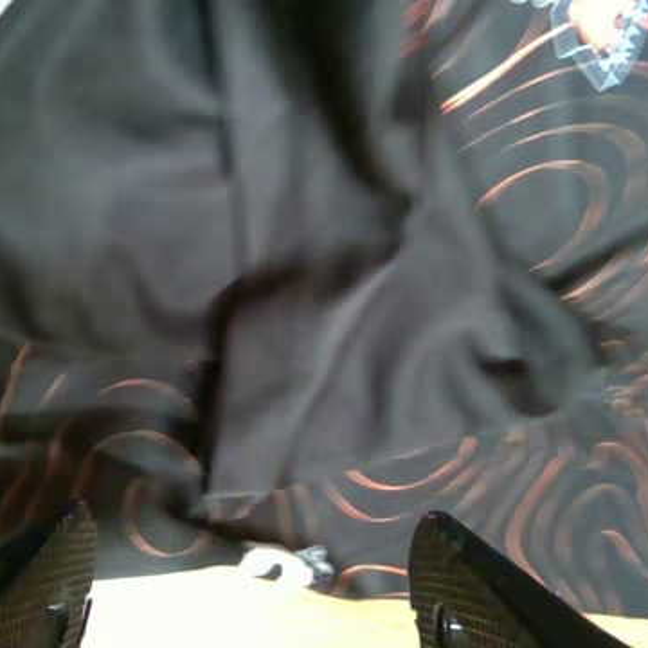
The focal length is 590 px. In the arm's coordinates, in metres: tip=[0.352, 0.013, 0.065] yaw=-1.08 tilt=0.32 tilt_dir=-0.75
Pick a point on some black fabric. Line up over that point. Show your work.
Black fabric: at (281, 278)
Going straight down, the gripper lands at: (174, 356)
Offset right in the picture: about 0.031 m
Offset up in the picture: about 0.020 m
Picture right, in the arm's axes = (cos(yaw), sin(yaw)) = (cos(-1.08), sin(-1.08)) = (0.471, -0.882)
Picture up, in the arm's axes = (-sin(yaw), cos(yaw)) = (0.882, 0.471)
Move = offset right * picture right + offset up * picture up = 0.031 * (0.471, -0.882) + 0.020 * (0.882, 0.471) = (0.032, -0.018) m
Goal = tip + move = (0.352, 0.013) + (0.032, -0.018) = (0.384, -0.005) m
Length of the move = sqrt(0.032^2 + (-0.018)^2) = 0.037 m
Lined up to begin with (within 0.02 m)? 0.037 >= 0.02, so no
